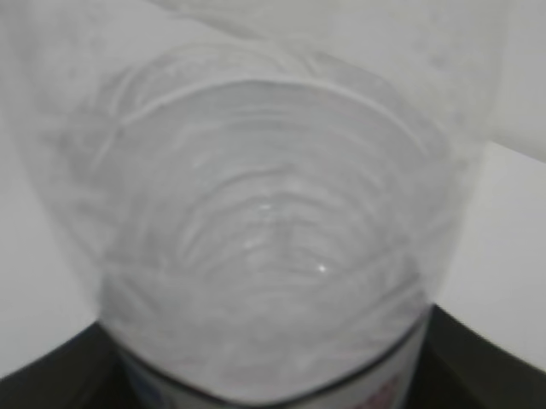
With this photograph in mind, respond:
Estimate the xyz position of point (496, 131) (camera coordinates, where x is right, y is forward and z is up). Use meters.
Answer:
(0.188, 0.359, 0.049)

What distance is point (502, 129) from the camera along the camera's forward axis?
13.98 inches

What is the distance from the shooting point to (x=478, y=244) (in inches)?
10.96

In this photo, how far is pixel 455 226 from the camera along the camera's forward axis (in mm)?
290

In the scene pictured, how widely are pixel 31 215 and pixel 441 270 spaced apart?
256mm

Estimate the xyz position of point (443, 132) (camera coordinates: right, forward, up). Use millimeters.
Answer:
(145, 363, 49)

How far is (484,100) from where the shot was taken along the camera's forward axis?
0.350m

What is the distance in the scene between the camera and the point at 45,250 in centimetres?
24.3

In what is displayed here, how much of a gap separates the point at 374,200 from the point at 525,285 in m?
0.105

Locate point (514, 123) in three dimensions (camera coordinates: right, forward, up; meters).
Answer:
(0.197, 0.346, 0.054)

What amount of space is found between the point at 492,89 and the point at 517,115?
30 mm

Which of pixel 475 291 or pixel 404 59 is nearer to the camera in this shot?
pixel 475 291

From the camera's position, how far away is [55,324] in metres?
0.212

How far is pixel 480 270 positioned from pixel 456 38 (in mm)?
184

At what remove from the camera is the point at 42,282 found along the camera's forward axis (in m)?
0.228

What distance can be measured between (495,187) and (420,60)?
12.1cm

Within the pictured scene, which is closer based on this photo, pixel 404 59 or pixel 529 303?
pixel 529 303

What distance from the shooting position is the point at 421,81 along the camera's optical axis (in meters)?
0.368

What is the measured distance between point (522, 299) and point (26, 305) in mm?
277

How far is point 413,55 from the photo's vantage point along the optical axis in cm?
35.7

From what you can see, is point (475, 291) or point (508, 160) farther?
point (508, 160)
